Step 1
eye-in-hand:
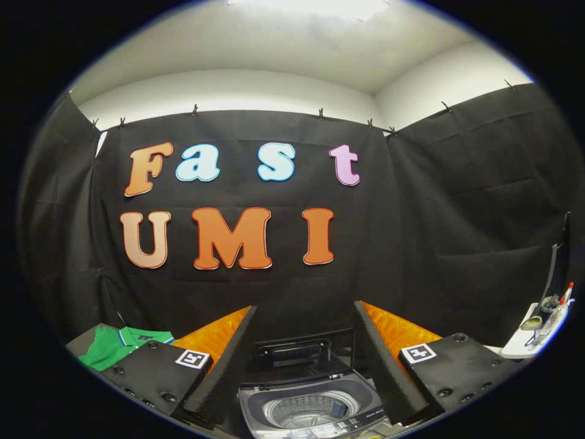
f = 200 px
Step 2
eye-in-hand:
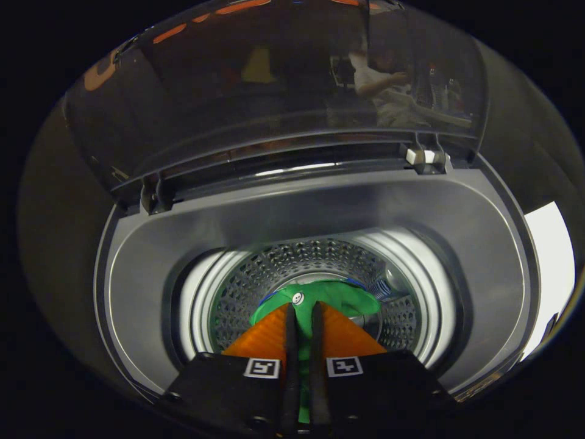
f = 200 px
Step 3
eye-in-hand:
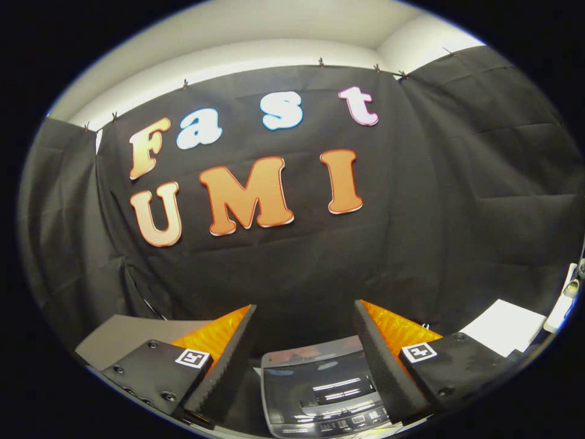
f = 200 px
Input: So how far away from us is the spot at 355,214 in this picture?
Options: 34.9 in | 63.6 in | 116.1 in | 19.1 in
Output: 34.9 in
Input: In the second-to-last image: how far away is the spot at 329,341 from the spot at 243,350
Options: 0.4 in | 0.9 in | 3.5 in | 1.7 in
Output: 1.7 in
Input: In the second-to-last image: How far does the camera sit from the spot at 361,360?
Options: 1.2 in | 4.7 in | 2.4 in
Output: 2.4 in
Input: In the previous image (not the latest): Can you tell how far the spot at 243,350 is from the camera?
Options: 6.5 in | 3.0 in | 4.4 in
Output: 3.0 in
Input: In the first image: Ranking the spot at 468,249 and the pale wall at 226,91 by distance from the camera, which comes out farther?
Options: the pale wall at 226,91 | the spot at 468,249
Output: the pale wall at 226,91
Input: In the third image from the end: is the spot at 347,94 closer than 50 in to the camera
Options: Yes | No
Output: No
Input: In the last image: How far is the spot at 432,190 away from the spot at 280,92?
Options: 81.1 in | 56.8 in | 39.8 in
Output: 39.8 in
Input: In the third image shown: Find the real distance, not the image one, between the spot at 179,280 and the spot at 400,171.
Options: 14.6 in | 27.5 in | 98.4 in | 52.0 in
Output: 52.0 in
